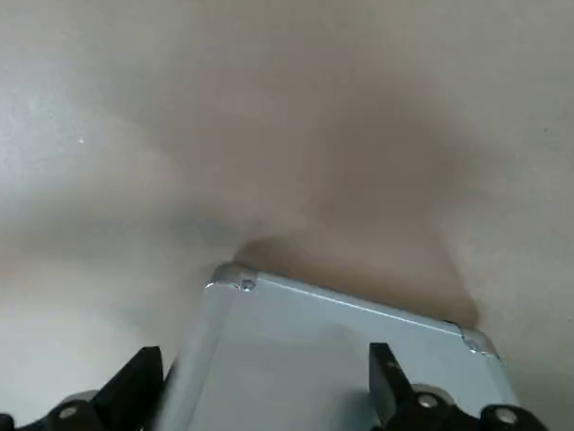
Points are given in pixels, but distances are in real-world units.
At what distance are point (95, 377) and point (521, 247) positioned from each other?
0.971 ft

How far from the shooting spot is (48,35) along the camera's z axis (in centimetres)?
15.4

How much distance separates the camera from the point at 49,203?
0.20 m

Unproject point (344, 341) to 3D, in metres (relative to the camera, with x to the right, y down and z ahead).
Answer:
(0.026, 0.057, 0.164)

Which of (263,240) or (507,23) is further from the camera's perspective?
(263,240)

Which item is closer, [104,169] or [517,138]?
[517,138]

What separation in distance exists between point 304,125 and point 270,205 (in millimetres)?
44

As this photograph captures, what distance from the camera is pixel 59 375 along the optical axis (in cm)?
27.5

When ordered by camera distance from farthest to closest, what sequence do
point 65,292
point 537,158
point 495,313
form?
point 65,292 → point 495,313 → point 537,158

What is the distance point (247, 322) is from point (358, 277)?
70mm

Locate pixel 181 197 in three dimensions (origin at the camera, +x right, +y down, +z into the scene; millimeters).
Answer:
(-54, -9, 186)

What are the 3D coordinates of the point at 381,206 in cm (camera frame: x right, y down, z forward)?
(4.6, -0.4, 17.6)

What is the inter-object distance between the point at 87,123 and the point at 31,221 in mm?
76

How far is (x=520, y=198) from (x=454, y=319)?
79mm

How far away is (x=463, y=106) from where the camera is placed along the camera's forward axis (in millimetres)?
150

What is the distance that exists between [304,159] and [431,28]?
0.236 feet

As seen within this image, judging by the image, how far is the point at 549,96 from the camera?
5.67 inches

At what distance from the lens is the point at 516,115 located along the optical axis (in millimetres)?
149

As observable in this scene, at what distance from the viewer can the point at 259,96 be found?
0.515 feet

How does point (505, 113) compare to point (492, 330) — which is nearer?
point (505, 113)

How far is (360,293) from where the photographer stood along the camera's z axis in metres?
0.20

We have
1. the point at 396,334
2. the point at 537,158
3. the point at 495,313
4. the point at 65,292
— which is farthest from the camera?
the point at 65,292

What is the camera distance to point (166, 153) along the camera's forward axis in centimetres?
17.5
